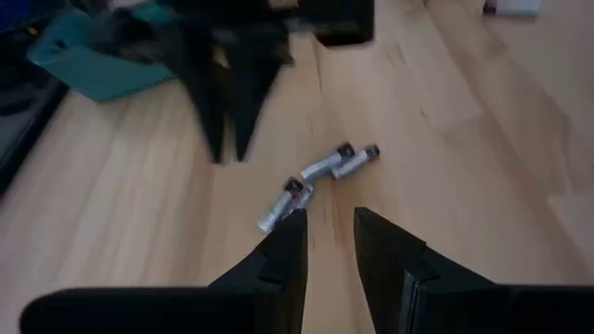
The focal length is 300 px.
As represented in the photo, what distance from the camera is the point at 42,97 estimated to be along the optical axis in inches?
17.18

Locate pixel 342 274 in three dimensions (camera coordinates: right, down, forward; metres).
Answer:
(0.029, 0.071, 0.205)

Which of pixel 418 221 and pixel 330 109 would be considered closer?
pixel 418 221

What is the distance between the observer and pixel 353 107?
291 mm

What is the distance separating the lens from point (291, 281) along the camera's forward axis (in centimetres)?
6.5

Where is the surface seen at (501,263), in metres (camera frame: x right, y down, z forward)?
(0.126, 0.058, 0.184)

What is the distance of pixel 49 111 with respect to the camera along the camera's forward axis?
0.429 m

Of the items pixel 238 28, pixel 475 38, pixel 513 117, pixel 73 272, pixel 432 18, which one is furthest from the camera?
pixel 432 18

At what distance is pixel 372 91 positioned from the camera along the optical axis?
0.297 m

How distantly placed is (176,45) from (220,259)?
15.5 cm

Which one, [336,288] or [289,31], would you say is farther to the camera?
[336,288]

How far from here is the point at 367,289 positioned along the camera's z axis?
9.0 cm

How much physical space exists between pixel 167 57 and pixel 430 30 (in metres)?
0.283

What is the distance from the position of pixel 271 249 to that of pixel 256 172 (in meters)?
0.205

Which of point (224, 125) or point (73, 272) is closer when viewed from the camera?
point (224, 125)

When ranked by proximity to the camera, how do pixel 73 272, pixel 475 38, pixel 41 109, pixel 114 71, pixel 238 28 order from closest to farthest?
pixel 238 28 → pixel 73 272 → pixel 475 38 → pixel 114 71 → pixel 41 109

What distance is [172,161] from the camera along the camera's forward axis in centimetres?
31.2

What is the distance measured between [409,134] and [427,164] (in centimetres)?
3.3

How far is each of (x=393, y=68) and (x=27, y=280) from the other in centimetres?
40.2

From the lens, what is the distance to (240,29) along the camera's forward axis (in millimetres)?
175

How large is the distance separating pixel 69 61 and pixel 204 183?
9.27 inches

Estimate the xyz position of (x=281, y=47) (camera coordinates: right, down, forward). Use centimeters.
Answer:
(-1.0, -7.4, 18.2)

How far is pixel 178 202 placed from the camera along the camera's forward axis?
0.278 meters
